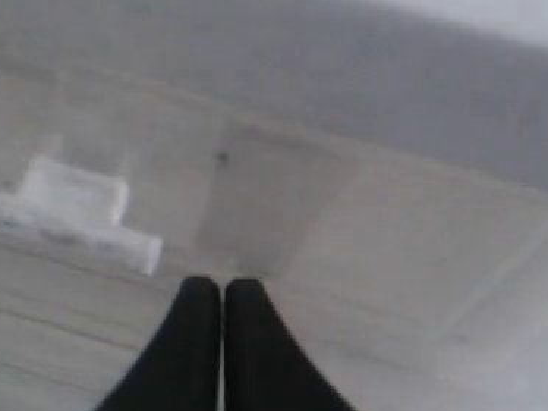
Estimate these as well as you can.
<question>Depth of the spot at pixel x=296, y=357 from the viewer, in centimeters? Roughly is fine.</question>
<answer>Roughly 9 cm from the viewpoint.</answer>
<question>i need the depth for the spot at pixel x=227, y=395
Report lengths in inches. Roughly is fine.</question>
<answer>It's 4 in away.</answer>
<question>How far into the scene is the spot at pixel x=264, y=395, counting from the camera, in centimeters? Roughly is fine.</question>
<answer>Depth: 8 cm.</answer>
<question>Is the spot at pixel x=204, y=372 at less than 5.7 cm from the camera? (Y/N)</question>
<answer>N</answer>
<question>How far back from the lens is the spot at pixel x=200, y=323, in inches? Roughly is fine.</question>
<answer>It's about 4 in away.</answer>
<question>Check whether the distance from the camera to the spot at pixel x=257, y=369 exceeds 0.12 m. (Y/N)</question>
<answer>N</answer>
